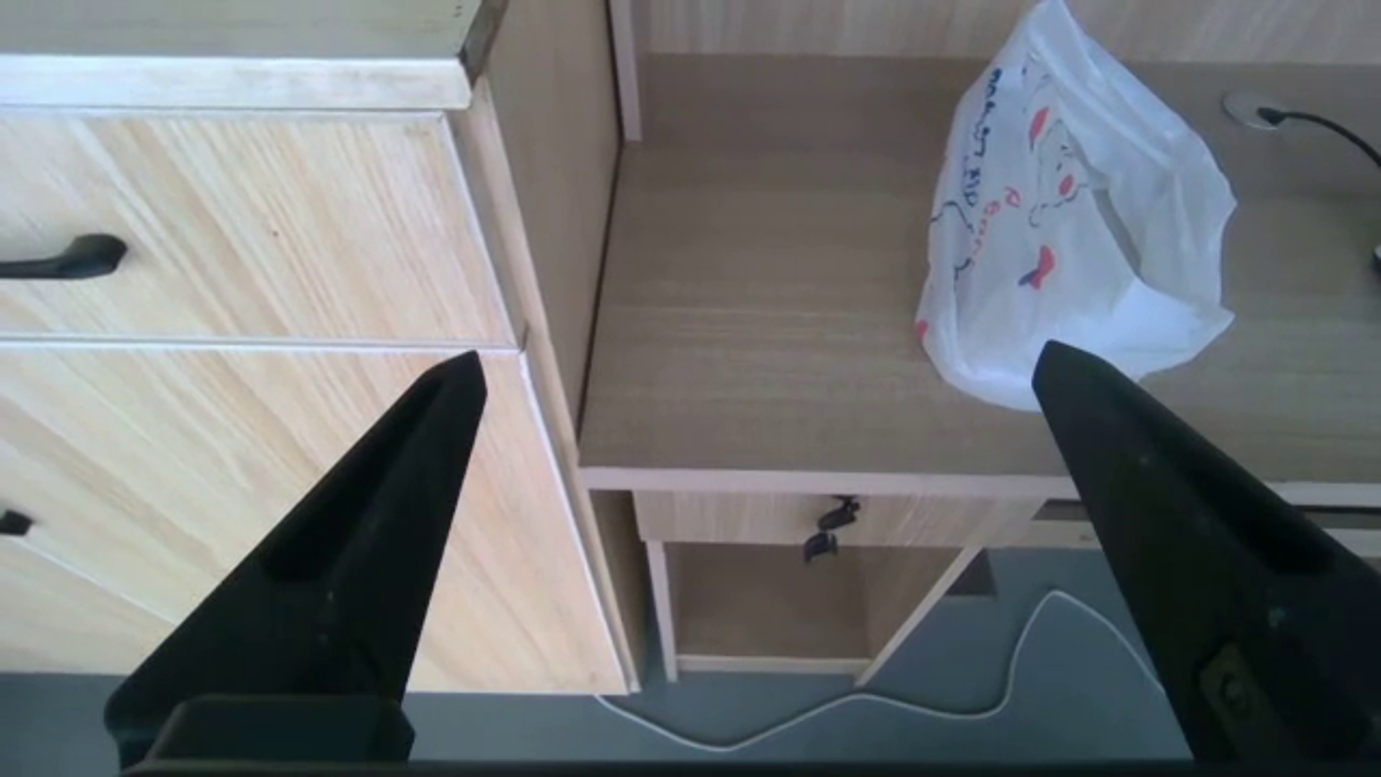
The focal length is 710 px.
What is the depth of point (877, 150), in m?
0.63
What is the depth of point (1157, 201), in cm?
54.5
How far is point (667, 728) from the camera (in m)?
1.02
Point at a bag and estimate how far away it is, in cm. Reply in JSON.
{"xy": [1086, 203], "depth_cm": 38.6}
